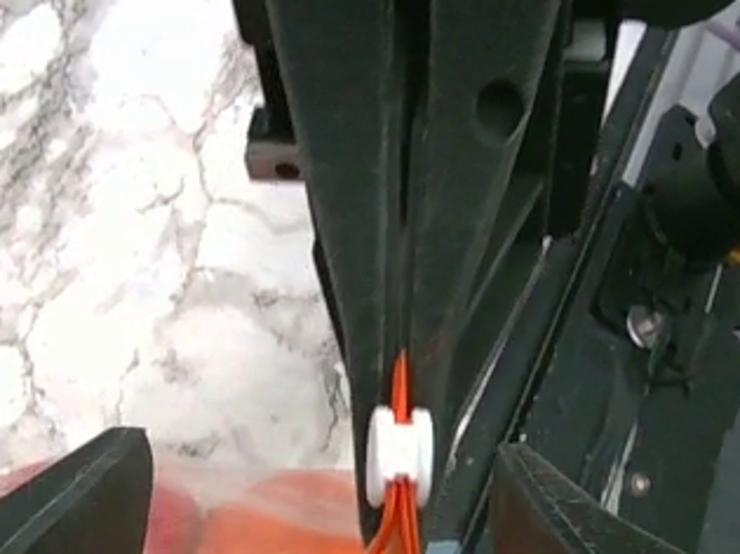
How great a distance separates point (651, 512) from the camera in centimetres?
50.2

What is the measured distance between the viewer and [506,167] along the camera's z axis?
0.153 m

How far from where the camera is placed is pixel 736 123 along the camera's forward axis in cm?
50.9

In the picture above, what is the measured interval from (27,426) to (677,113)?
483 mm

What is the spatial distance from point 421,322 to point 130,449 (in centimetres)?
5.3

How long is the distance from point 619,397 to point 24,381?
323 mm

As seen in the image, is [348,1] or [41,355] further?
[41,355]

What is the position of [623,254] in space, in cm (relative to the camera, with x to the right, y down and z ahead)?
(15.5, -1.3, 56.8)

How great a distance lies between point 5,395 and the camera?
0.385m

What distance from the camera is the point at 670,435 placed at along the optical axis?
0.531 meters

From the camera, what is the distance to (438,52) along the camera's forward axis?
148 mm

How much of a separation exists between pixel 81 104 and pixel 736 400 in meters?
0.417

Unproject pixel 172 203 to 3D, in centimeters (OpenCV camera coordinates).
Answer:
(-9.8, -3.6, 46.0)

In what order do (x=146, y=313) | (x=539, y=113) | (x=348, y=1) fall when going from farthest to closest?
1. (x=146, y=313)
2. (x=539, y=113)
3. (x=348, y=1)

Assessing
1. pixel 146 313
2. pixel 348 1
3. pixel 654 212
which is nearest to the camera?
pixel 348 1

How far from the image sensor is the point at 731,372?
1.881 ft

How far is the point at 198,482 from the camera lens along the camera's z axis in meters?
0.394

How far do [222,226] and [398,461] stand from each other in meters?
0.327

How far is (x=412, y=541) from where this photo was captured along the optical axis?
0.154 meters

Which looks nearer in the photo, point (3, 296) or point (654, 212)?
point (3, 296)

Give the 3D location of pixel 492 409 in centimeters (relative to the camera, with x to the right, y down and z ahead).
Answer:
(6.5, 7.1, 49.1)

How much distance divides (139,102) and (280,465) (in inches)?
7.89

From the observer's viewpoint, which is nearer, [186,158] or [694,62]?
[186,158]
